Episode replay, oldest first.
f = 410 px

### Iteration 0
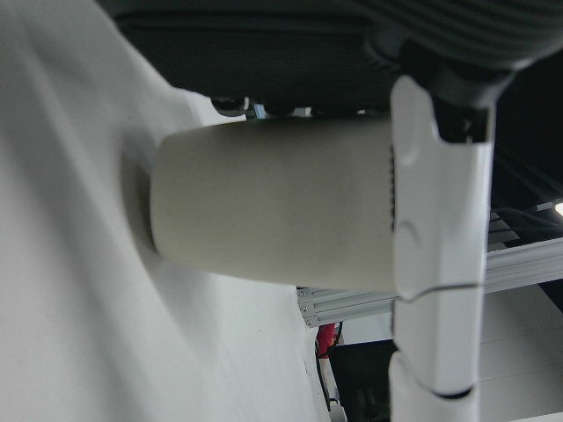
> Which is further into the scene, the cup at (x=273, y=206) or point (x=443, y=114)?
The cup at (x=273, y=206).
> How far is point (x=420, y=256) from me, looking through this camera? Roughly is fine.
3 inches.
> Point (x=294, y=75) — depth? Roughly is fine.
3 inches.

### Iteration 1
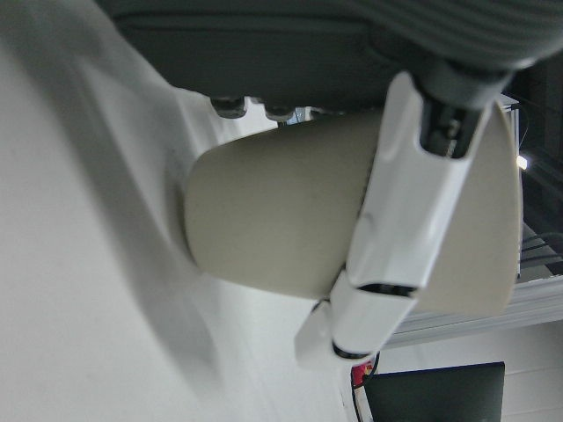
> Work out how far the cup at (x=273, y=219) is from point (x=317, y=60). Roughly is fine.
2 inches.
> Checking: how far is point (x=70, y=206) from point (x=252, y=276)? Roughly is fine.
2 inches.
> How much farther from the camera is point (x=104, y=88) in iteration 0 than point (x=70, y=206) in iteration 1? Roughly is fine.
2 inches.
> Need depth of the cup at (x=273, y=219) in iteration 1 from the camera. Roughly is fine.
5 inches.
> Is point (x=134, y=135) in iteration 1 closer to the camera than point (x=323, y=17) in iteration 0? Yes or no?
No.
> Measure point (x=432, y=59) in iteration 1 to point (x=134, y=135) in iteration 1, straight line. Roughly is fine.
4 inches.
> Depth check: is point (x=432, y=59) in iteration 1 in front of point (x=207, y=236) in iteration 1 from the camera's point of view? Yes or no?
Yes.
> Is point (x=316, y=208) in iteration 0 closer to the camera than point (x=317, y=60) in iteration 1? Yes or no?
No.
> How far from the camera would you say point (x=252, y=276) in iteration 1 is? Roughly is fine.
5 inches.
